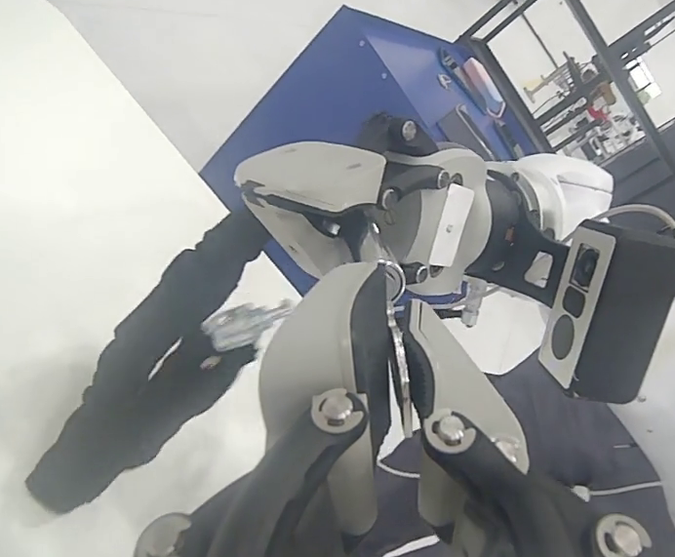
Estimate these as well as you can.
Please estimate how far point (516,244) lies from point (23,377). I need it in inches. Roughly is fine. 13 in
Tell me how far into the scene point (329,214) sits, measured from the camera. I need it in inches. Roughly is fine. 7 in
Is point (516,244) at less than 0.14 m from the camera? Nope
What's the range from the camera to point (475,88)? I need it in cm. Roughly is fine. 102 cm
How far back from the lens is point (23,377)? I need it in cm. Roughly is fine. 33 cm
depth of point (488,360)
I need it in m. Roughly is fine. 2.18 m
